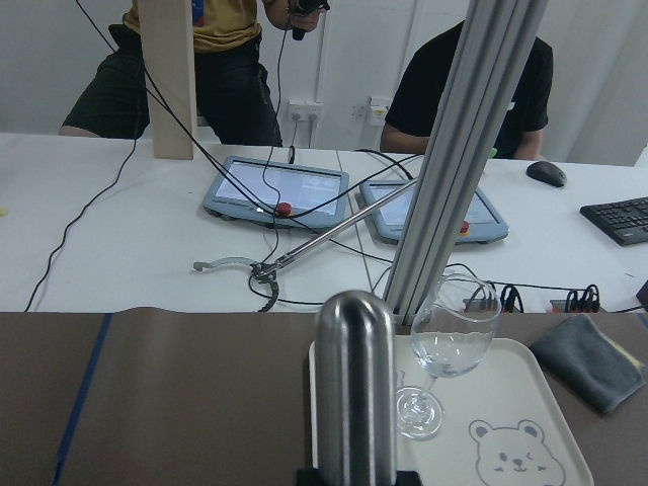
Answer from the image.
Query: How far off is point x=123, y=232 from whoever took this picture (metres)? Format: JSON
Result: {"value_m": 0.913}
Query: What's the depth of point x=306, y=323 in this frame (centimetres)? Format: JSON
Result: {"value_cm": 68.5}
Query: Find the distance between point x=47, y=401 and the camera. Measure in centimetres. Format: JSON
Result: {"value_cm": 52.5}
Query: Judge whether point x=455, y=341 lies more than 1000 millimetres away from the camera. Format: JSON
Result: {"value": false}
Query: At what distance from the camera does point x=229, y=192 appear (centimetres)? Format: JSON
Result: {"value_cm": 107.1}
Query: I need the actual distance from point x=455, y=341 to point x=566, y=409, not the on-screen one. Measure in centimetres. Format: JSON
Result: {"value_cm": 28.4}
